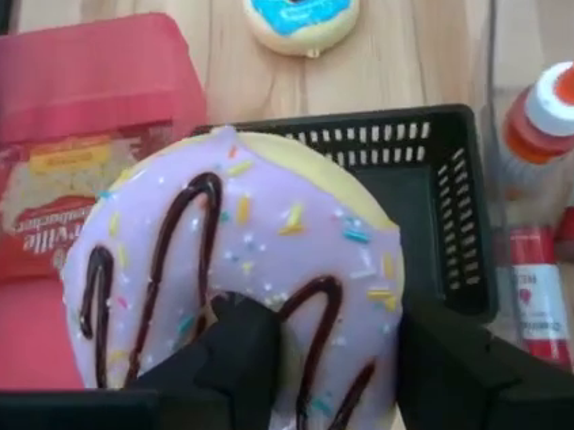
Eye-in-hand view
What's the camera's distance to the point at (312, 252)?
Answer: 87 mm.
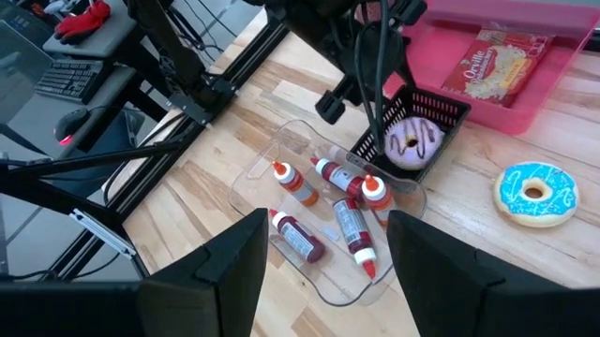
What's the camera's distance to the point at (412, 114)?
Answer: 509 mm.
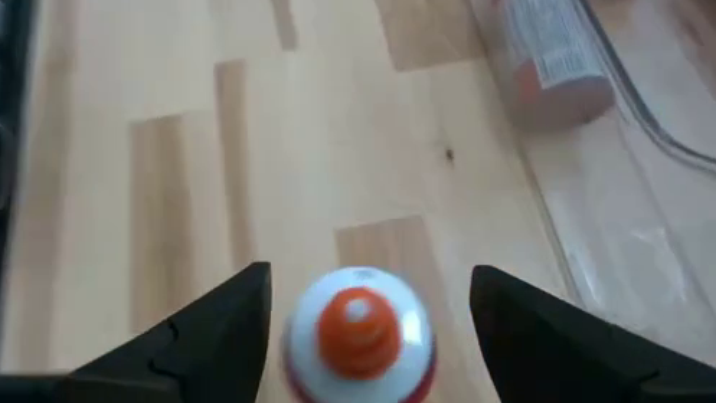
What's the camera's distance to the point at (503, 75)?
Answer: 224 mm.
